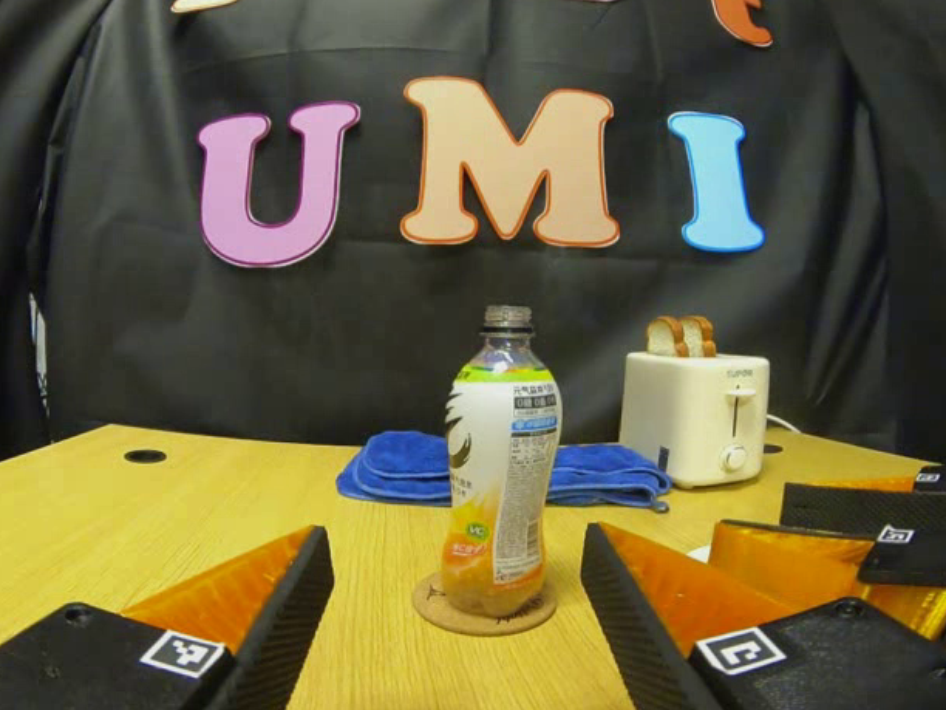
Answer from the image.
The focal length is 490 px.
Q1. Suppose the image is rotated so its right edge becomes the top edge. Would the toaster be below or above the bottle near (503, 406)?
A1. Above

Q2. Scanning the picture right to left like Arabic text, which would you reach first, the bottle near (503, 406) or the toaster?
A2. The toaster

